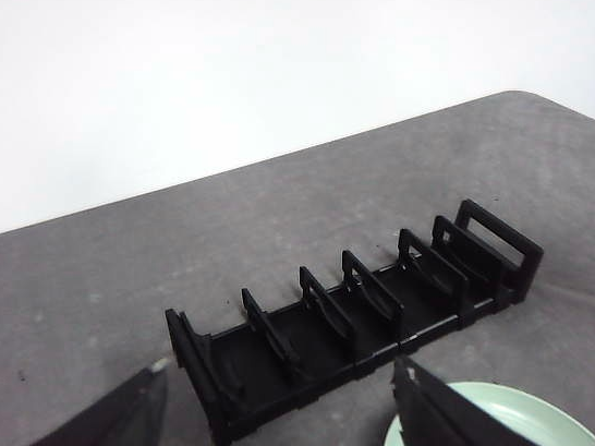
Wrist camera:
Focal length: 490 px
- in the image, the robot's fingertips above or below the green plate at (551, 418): Above
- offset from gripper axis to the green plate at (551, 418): Right 0.248m, then down 0.231m
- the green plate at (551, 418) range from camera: 0.459m
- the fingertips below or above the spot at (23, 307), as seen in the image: Below
